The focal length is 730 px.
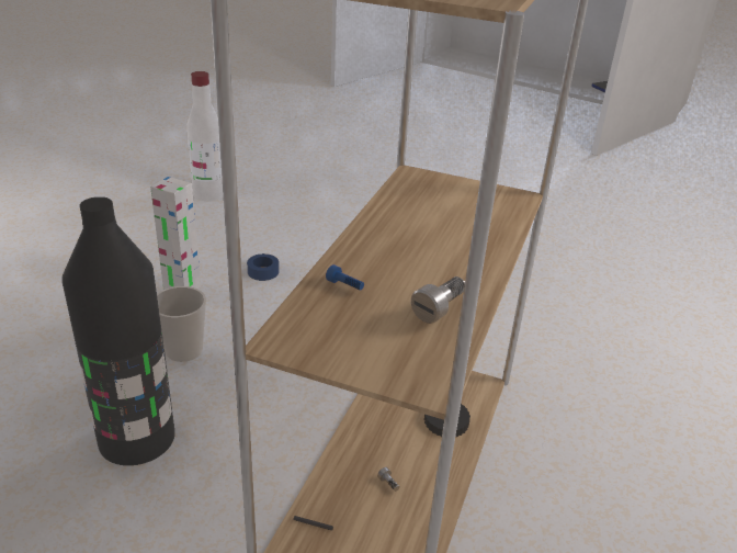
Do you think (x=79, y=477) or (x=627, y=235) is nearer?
(x=79, y=477)

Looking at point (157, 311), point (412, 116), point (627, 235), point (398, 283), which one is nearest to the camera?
point (398, 283)

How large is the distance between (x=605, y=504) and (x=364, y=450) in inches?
10.93

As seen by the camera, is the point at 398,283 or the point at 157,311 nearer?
the point at 398,283

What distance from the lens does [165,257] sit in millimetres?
1074

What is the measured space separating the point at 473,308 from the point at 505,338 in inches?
24.25

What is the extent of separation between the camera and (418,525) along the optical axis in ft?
2.536

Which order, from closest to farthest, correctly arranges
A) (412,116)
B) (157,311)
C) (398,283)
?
(398,283), (157,311), (412,116)

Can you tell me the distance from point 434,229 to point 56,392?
1.741ft

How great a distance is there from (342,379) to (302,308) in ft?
0.308

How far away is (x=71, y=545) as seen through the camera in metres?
0.737

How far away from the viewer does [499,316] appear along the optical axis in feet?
3.618

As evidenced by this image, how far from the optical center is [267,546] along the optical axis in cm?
74.8

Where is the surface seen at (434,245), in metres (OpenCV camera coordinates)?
(0.065, -0.031, 0.715)

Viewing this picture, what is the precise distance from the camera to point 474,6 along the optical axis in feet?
1.224

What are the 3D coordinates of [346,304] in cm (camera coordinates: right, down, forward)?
(-1.9, 2.4, 62.5)

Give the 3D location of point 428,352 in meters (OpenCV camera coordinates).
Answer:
(0.047, 0.060, 0.576)

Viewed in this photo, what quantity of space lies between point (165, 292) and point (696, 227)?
98.0 cm

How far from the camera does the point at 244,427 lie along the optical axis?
60.3 centimetres

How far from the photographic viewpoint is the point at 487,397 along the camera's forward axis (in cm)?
94.3

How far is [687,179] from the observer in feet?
5.083

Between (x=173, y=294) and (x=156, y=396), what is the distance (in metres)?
0.216
